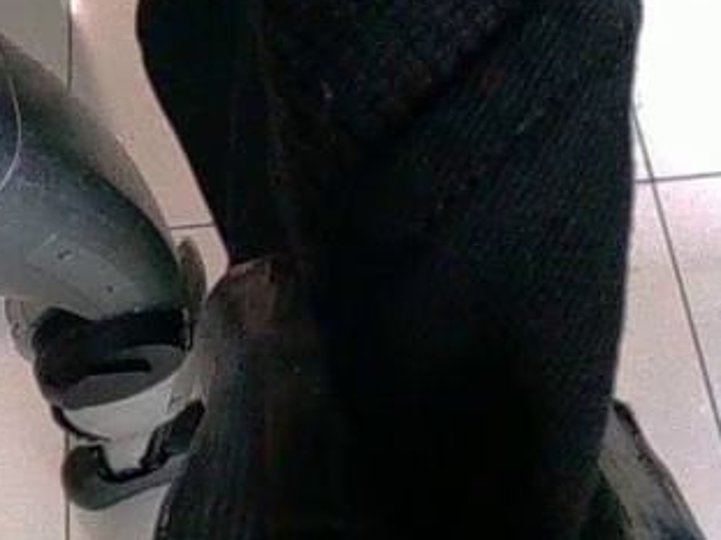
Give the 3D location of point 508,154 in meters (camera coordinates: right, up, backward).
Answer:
(0.009, 0.007, -0.058)

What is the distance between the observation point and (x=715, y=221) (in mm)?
886

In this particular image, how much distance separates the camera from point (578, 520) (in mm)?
60

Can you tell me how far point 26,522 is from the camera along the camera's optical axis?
2.426 feet

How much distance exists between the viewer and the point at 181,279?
17.17 inches

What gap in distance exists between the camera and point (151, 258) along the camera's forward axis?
1.300 feet

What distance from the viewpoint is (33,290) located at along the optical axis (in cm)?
35.6

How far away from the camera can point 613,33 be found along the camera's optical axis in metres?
0.059

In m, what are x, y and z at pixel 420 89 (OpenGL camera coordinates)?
(0.004, 0.011, -0.058)

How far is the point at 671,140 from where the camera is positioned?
0.929 m

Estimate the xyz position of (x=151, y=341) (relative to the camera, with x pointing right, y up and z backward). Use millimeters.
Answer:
(-95, -33, -417)

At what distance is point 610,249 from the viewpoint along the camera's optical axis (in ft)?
0.195
